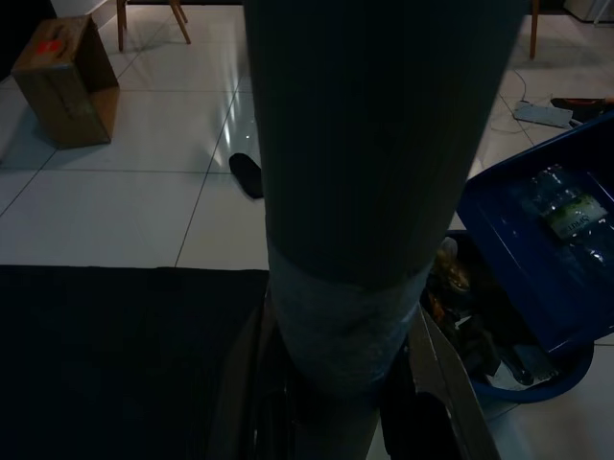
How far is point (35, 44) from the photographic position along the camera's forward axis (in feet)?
3.71

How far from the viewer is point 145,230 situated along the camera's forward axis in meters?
0.95

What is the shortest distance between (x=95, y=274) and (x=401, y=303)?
929 mm

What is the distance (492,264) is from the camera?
19.37 inches

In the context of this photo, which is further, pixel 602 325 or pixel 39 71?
pixel 39 71

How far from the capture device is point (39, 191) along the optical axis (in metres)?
1.06

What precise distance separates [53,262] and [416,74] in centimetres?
102.3

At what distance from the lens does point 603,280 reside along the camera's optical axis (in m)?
0.46

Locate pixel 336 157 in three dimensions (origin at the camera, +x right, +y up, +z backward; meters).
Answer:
(0.004, 0.009, -0.049)

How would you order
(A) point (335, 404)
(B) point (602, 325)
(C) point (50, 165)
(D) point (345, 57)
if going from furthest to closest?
1. (C) point (50, 165)
2. (B) point (602, 325)
3. (A) point (335, 404)
4. (D) point (345, 57)

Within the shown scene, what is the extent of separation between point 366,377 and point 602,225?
541 mm

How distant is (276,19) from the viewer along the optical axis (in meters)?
0.04

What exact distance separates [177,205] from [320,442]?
999 millimetres

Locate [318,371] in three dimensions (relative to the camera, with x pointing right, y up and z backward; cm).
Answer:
(0.2, -2.4, -6.6)

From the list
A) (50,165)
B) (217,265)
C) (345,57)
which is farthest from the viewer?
(50,165)

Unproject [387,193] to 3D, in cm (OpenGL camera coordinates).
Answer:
(1.0, 0.5, -5.0)

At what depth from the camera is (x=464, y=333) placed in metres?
0.51

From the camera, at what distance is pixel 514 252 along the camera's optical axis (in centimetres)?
49.4

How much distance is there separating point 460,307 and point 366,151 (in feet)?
1.82

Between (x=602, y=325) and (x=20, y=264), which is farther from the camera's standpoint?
(x=20, y=264)

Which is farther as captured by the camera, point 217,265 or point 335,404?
point 217,265

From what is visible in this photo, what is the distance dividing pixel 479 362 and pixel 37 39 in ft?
4.68

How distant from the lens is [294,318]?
60 mm
